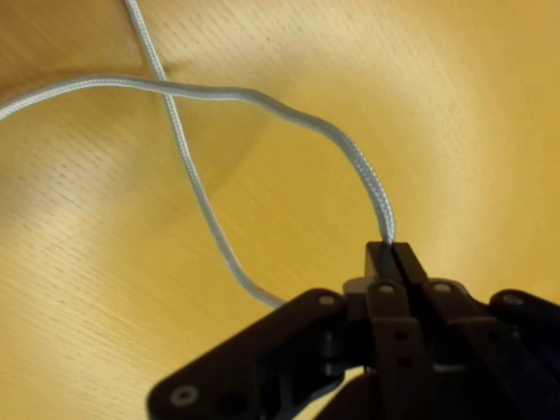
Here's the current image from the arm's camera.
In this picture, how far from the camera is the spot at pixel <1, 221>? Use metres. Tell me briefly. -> The distance between the lens and the spot at pixel <1, 221> is 0.274m.
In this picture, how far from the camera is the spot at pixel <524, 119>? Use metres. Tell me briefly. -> The distance between the lens and the spot at pixel <524, 119> is 0.407m.
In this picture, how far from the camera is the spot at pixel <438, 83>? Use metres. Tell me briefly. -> The distance between the lens and the spot at pixel <438, 83> is 0.354m.
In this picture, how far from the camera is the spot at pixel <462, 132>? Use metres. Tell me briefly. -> The distance between the lens and the spot at pixel <462, 132> is 0.385m.
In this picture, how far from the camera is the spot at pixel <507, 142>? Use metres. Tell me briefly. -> The distance between the lens and the spot at pixel <507, 142> is 0.411m.
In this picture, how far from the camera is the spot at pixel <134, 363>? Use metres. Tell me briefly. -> The distance between the lens and the spot at pixel <134, 363> is 0.349m.
